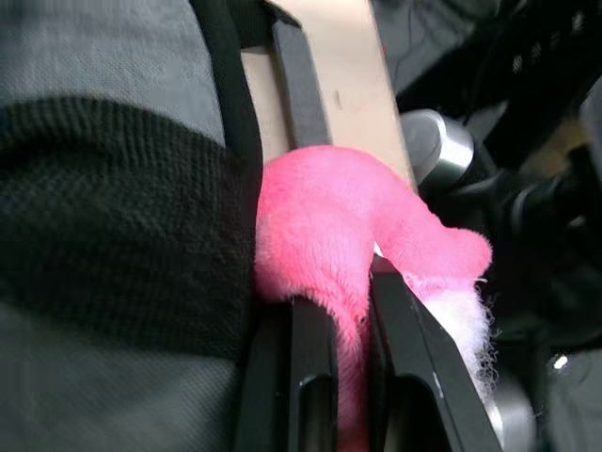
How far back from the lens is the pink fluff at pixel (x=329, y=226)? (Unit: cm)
8.2 cm.
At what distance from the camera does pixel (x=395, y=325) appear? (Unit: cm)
The depth is 6.7 cm.
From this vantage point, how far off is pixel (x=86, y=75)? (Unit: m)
The camera is 0.070 m from pixel (x=86, y=75).
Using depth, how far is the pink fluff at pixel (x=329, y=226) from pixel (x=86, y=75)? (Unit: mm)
Just about 57 mm.
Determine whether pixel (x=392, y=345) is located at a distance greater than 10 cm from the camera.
No.
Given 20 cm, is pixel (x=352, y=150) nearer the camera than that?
Yes.
